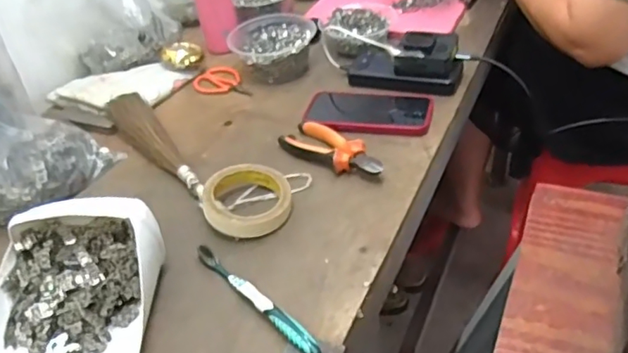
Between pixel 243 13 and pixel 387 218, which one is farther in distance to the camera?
pixel 243 13

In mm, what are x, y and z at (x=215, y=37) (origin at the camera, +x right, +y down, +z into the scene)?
(-166, -233, 932)

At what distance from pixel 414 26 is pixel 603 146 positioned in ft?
1.333

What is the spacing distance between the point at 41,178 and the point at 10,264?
13.7cm

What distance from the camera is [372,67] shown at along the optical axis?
816 mm

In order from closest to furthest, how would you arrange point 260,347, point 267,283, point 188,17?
point 260,347 → point 267,283 → point 188,17

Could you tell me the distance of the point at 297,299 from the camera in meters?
0.531

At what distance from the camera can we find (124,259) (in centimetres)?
54.3

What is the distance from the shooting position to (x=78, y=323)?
20.16 inches

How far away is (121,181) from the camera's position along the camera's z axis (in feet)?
2.324

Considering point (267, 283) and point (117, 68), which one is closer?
point (267, 283)

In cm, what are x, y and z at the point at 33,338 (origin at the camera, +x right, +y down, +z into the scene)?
(-25.7, 14.9, 50.9)

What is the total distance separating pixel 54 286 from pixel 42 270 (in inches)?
0.97

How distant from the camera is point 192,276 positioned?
57.0cm

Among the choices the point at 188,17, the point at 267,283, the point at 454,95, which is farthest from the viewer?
the point at 188,17

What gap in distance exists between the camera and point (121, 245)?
1.810 ft

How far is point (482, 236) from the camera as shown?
4.576ft

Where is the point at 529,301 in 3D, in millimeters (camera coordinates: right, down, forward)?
(210, 122, 541)

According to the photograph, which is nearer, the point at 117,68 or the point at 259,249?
the point at 259,249

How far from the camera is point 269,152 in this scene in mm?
707

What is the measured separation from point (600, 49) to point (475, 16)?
0.207 meters

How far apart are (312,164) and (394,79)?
19.7 cm

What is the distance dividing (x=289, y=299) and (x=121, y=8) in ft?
2.036
